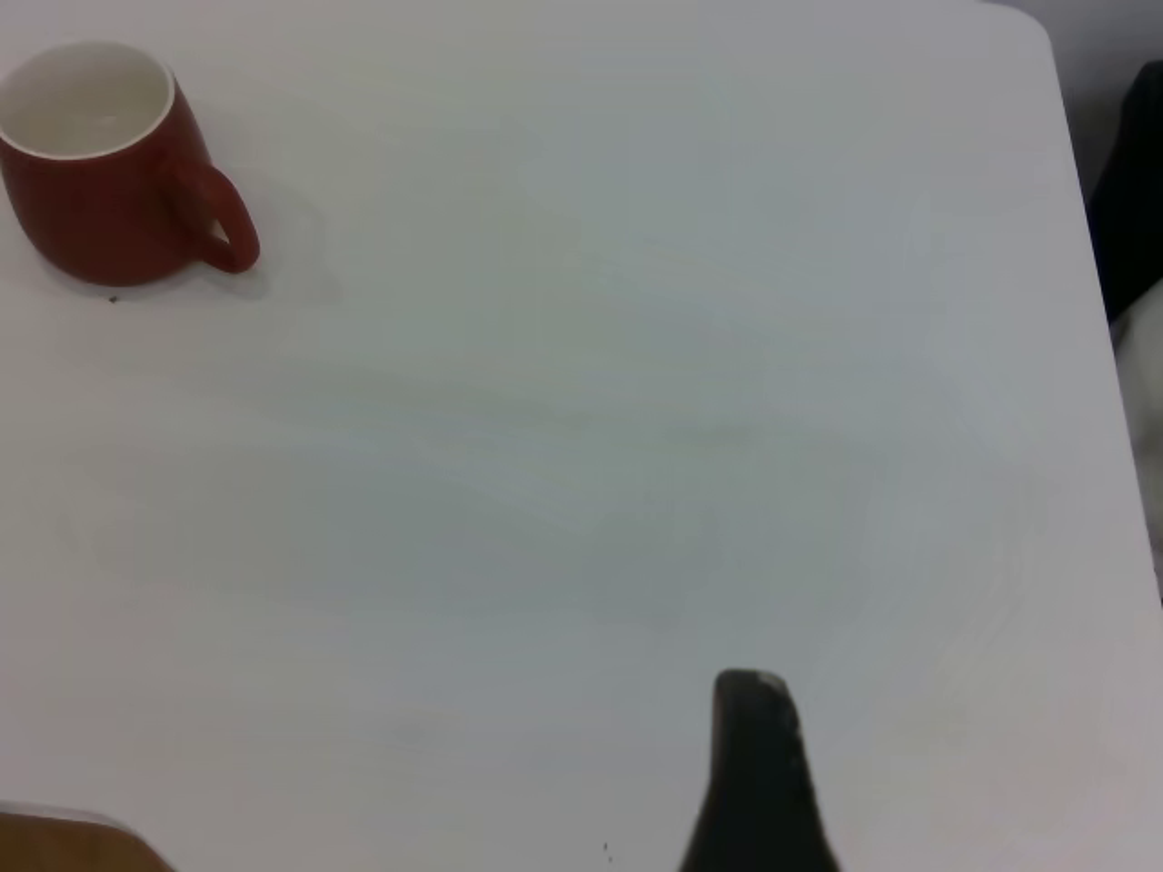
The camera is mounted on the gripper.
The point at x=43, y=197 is 0.065 metres above the table.
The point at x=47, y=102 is 0.071 metres above the table.
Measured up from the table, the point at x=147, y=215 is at 0.049 metres.
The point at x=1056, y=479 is 0.000 metres above the table.
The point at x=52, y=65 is 0.085 metres above the table.
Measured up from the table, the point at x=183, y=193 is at 0.061 metres.
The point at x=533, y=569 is 0.000 metres above the table.
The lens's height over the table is 0.458 metres.
